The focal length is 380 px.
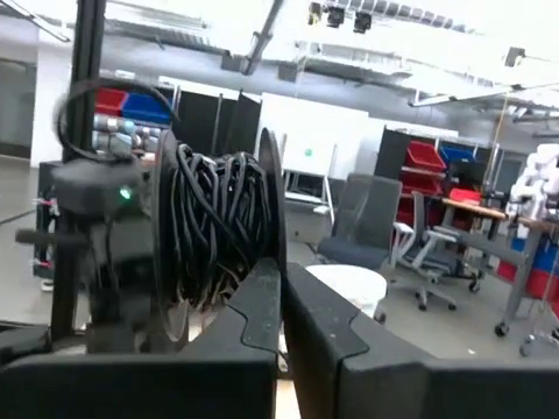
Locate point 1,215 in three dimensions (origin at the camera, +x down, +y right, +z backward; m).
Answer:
(0.066, -2.850, -3.606)

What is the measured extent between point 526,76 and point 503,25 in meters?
0.913

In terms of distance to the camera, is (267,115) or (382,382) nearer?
(382,382)

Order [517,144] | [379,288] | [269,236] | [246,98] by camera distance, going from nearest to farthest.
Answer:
1. [269,236]
2. [379,288]
3. [246,98]
4. [517,144]

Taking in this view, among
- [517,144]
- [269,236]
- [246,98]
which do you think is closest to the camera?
[269,236]

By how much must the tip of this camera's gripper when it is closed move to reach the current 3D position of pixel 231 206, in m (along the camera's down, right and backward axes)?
(-0.020, -0.017, -0.014)

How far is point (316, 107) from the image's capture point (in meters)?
5.099

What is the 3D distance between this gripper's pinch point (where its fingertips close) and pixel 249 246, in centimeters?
1.8

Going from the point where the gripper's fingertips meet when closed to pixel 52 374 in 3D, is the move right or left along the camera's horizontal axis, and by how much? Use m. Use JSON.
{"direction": "left", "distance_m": 0.021}

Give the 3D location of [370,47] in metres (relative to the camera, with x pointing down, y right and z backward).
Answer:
(-2.044, 1.138, -4.868)

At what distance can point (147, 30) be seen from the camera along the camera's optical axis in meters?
5.080

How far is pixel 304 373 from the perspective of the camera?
79 mm

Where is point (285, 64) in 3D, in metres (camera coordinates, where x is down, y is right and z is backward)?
(-2.095, 0.081, -5.493)

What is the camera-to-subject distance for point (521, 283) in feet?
10.512

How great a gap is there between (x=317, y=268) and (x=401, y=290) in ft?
7.220

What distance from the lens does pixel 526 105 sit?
208.69 inches

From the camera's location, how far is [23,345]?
222 millimetres

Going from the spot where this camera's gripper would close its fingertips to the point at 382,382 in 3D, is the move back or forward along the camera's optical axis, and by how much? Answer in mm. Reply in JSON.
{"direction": "back", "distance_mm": 62}

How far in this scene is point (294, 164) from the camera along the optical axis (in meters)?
5.107

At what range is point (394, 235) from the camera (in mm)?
3172

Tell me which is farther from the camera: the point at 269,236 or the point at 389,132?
the point at 389,132

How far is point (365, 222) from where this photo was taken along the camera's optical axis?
3.187 metres

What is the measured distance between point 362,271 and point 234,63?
13.736 ft

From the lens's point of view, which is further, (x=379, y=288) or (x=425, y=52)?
(x=425, y=52)

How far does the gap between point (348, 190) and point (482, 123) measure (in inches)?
126.12

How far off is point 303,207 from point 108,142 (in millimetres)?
3551

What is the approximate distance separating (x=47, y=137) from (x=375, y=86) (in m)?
4.790
